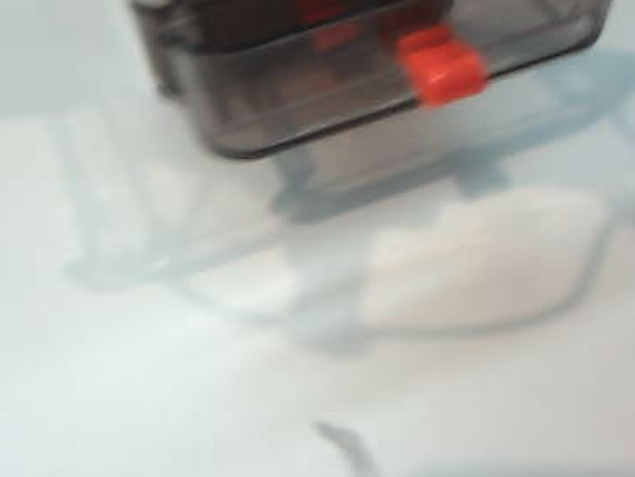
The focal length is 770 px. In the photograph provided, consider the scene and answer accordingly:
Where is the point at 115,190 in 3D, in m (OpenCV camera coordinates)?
(-0.076, -0.018, 0.287)

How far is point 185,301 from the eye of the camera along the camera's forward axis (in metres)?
0.257

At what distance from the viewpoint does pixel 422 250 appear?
264 mm

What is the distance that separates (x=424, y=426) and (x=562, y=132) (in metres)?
0.129

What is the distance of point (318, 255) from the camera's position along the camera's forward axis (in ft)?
0.869

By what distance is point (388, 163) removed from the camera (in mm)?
288

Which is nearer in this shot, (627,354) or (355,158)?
(627,354)

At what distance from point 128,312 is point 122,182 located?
0.191 feet

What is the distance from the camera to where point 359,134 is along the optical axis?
0.299 meters

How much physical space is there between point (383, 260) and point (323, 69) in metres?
0.078

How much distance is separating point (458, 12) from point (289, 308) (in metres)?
0.105

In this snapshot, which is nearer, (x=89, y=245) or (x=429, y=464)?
(x=429, y=464)

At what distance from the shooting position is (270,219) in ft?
0.903

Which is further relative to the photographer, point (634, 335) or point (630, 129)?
point (630, 129)

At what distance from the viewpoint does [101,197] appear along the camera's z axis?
0.936 ft

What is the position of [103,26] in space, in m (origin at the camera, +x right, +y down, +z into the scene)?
(-0.098, -0.097, 0.347)

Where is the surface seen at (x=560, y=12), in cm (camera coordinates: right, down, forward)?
(6.9, -6.4, 22.2)

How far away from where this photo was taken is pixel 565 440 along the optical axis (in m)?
0.223

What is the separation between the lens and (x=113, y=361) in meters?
0.245

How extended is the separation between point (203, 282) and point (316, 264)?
0.039m

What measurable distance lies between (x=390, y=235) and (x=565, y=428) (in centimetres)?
8.3
